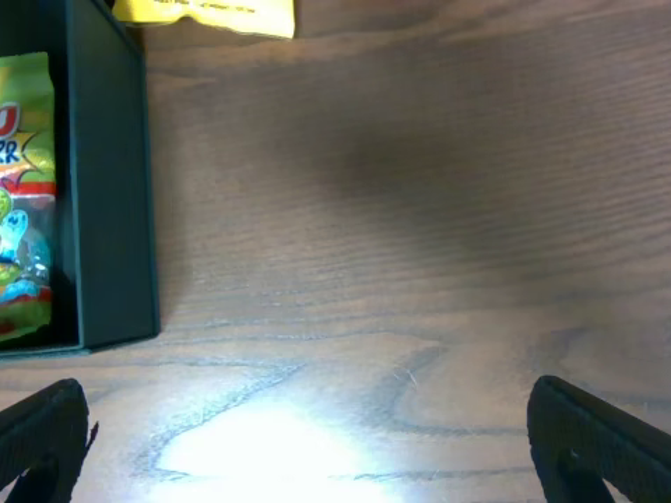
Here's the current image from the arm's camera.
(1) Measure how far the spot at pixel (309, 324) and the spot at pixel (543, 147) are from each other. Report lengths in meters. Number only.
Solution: 0.172
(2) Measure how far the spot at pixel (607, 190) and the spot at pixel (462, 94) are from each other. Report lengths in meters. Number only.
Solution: 0.100
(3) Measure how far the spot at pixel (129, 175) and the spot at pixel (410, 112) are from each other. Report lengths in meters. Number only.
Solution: 0.169
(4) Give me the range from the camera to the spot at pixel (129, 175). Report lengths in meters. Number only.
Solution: 0.246
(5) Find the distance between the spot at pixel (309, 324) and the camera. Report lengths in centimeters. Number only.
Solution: 26.4
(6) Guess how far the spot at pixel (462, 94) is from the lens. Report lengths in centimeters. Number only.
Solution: 27.8
